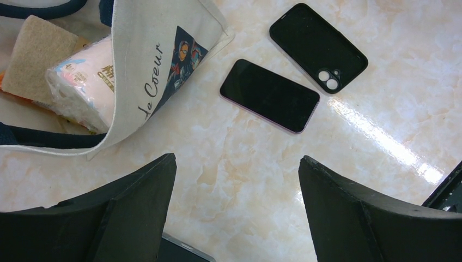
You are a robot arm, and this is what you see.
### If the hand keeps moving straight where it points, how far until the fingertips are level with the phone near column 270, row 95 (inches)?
7.8 in along the approach axis.

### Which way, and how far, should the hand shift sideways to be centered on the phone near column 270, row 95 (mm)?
Just about 55 mm right.

